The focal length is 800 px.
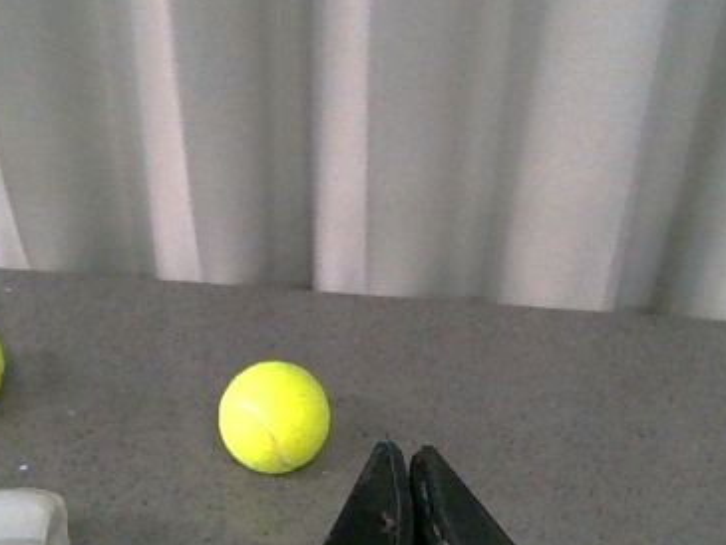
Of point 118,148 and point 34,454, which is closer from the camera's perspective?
point 34,454

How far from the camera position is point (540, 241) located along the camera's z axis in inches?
25.55

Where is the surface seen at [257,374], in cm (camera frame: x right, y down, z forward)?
(-6.4, 6.3, 47.9)

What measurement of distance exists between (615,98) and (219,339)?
344mm

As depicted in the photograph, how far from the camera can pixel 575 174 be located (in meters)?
0.613

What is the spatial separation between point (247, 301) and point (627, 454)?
0.322 metres

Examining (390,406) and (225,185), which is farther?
(225,185)

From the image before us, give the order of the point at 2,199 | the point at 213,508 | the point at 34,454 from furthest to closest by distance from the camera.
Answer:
the point at 2,199, the point at 34,454, the point at 213,508

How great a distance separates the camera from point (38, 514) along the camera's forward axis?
1.207 ft

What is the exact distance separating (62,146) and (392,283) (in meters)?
0.300

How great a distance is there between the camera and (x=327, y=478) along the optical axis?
0.486m

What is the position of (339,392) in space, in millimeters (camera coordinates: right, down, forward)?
(-17, 86, 564)

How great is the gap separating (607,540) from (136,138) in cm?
46.2

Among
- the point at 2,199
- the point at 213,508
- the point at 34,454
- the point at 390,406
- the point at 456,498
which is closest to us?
the point at 456,498

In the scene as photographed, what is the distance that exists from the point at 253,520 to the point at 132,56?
1.195 feet

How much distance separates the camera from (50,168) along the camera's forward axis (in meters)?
0.657

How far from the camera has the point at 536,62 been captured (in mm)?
579

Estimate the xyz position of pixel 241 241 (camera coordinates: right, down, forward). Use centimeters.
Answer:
(-10.5, -2.6, 67.8)

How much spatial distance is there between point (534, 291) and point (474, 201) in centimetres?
9.3

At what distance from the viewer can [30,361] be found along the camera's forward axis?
579 mm

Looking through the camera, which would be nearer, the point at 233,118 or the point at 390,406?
the point at 390,406

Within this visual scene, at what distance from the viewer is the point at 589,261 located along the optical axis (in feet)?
2.138

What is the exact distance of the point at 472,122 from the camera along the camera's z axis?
0.615m
